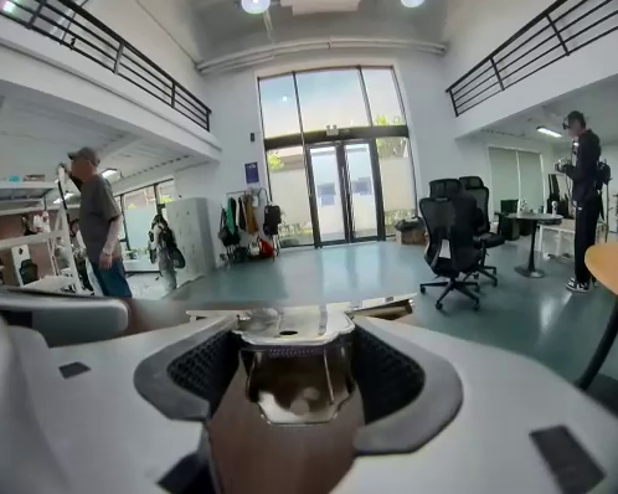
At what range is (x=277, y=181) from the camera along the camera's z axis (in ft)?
13.778

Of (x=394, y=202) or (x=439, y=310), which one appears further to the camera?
(x=394, y=202)

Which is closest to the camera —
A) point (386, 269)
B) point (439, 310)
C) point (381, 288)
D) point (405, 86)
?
point (439, 310)

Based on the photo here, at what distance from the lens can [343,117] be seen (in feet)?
12.580

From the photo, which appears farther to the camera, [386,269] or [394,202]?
[394,202]

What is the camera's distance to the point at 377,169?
4145 millimetres

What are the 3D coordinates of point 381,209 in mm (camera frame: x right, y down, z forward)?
(1770, -891, 4356)

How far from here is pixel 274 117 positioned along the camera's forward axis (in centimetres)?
379.7

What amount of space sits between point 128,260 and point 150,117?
15.944ft

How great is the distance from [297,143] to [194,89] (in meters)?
2.749

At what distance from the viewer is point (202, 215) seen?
3.840 meters

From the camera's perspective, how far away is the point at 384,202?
14.218ft

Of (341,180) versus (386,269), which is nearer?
(386,269)

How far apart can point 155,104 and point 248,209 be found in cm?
248.3

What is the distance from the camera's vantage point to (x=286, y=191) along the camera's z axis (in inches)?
167.64

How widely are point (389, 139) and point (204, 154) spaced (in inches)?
167.31

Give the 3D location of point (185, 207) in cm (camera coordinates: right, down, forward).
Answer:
(-274.6, -82.6, 359.7)

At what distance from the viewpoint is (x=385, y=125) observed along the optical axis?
12.671ft

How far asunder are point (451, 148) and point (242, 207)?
5.149 meters

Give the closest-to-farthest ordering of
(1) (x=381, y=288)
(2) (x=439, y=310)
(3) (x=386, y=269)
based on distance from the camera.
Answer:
(2) (x=439, y=310) < (1) (x=381, y=288) < (3) (x=386, y=269)

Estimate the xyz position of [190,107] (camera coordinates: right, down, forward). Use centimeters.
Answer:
(-244.1, -286.1, 280.4)

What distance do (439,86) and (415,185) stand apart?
2.777 meters

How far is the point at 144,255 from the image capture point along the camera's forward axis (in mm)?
4450
